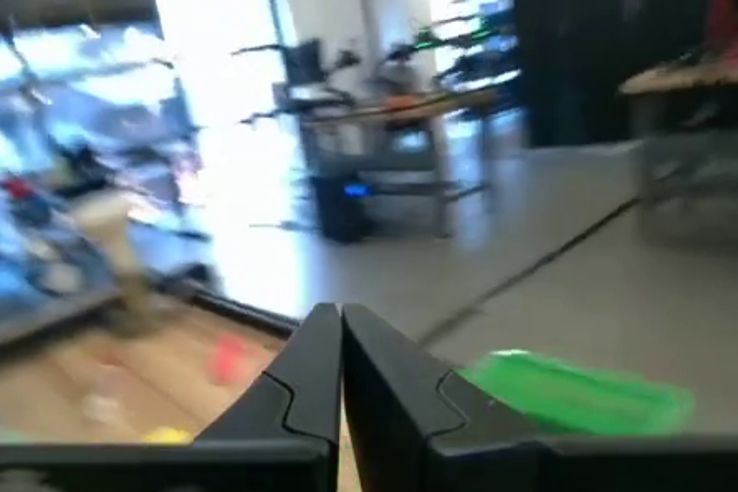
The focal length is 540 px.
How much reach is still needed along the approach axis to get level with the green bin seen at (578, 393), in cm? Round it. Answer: 18 cm
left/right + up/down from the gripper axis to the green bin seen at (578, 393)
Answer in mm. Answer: right 164 mm, then down 151 mm
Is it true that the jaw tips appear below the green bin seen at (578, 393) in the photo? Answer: no
